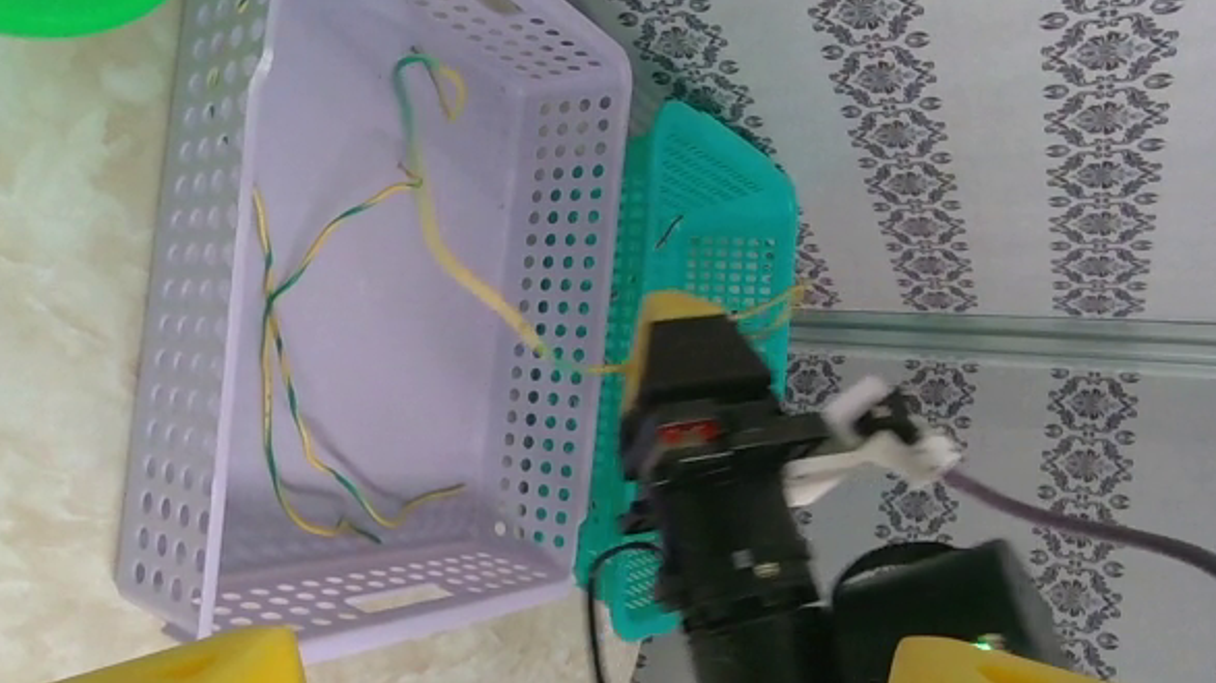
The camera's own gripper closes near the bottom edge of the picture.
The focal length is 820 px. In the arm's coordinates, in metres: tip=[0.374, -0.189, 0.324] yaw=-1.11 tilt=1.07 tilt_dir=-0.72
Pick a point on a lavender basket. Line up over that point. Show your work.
Lavender basket: at (170, 491)
Spot straight below the gripper: left of the image
Error right in the image ≈ 0.108 m
Error up in the image ≈ -0.039 m
Image right, in the arm's axes = (cos(yaw), sin(yaw)) = (cos(-1.11), sin(-1.11)) = (0.445, -0.896)
Image up, in the arm's axes = (-sin(yaw), cos(yaw)) = (0.896, 0.445)
Move = error right × image right + error up × image up = 0.108 × (0.445, -0.896) + (-0.039) × (0.896, 0.445) = (0.013, -0.114) m
Goal = tip + move = (0.374, -0.189) + (0.013, -0.114) = (0.387, -0.303) m
Length of the move = √(0.013² + (-0.114)²) = 0.115 m
Lined up before the move (within 0.02 m)? 0.115 ≥ 0.02, so no
